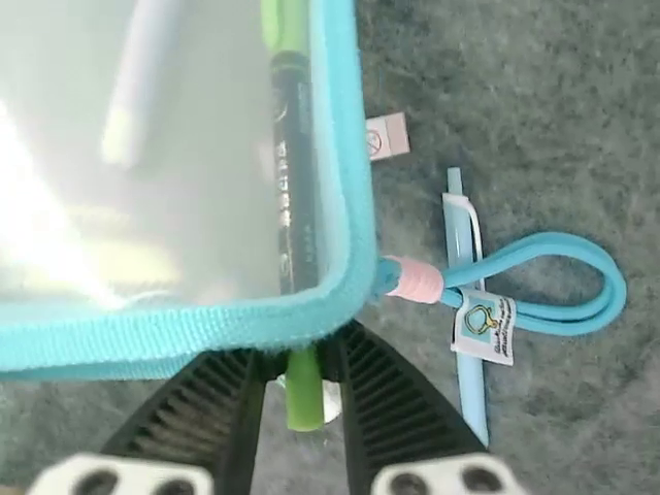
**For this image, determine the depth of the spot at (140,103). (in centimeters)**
Approx. 16.5 centimeters

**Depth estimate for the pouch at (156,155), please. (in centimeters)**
Approx. 15.9 centimeters

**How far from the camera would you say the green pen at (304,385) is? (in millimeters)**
Approx. 129 millimeters

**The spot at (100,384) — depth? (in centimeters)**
Approx. 23.2 centimeters

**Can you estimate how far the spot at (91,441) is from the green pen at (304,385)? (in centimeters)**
Approx. 17.4 centimeters

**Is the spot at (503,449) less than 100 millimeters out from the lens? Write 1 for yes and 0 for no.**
0

